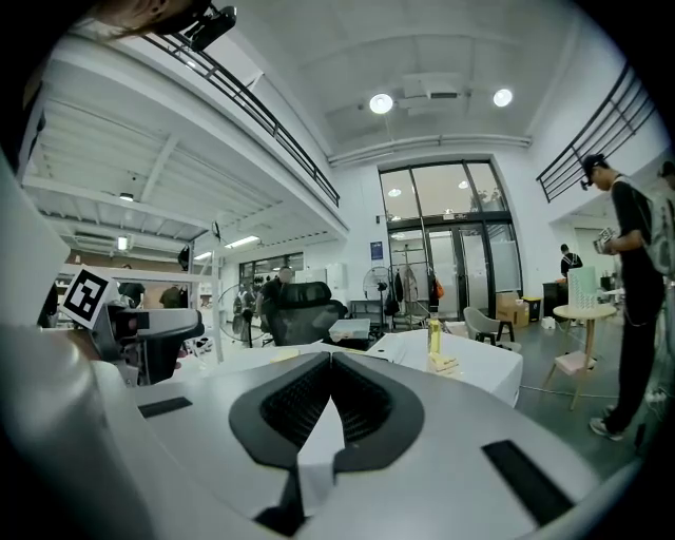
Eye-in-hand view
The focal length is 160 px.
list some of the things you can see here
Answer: office chair, yellow bottle, round table, fan, cardboard boxes, railings
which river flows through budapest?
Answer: the danube flows through budapest.
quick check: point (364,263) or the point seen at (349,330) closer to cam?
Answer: The point seen at (349,330).
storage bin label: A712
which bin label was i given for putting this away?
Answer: A712
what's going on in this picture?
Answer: a gripper's dark jaws are in front of a white table in a bright, high-ceilinged workspace, with a few people standing around.
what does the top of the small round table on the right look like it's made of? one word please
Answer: wood
